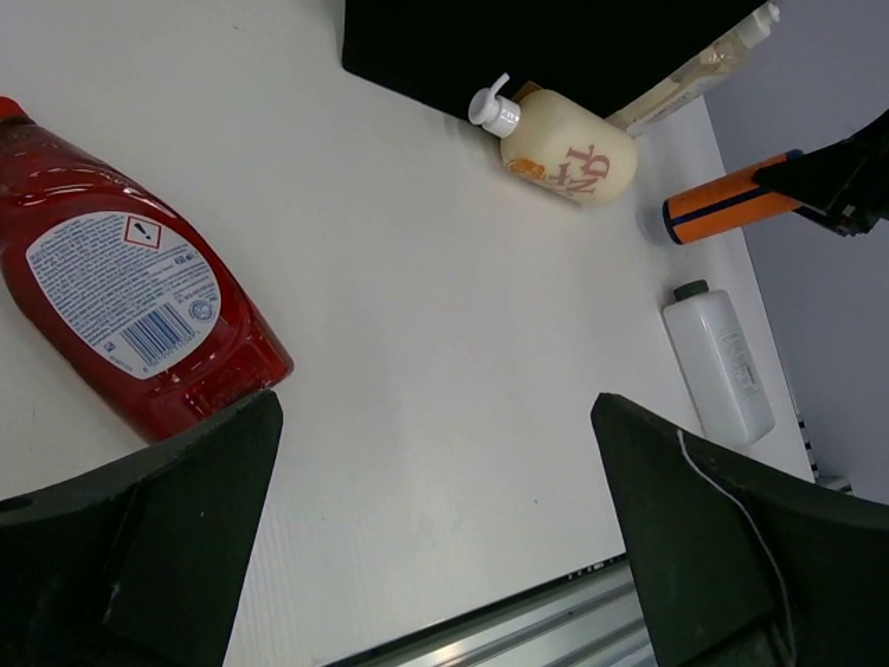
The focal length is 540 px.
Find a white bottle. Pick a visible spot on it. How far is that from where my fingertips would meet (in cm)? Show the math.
Where the fingertips would meet: at (439, 409), depth: about 14.9 cm
White bottle: at (704, 332), depth: about 56.5 cm
Forward = object depth - fingertip depth = 56.5 - 14.9 = 41.6 cm
Right of the fingertips: about 27.3 cm
Down from the fingertips: about -2.5 cm
Straight-line distance = sqrt(forward^2 + right^2 + down^2) = sqrt(41.6^2 + 27.3^2 + (-2.5)^2) = 49.8 cm
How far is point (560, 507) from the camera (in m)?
0.440
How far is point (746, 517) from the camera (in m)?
0.077
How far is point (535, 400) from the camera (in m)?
0.456
